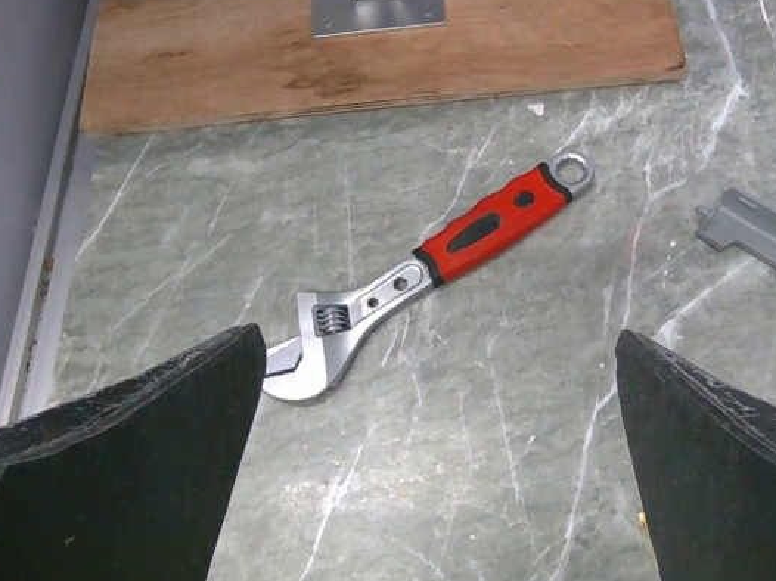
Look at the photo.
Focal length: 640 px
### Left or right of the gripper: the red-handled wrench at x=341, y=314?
Left

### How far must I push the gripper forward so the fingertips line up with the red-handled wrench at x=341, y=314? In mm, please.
147 millimeters

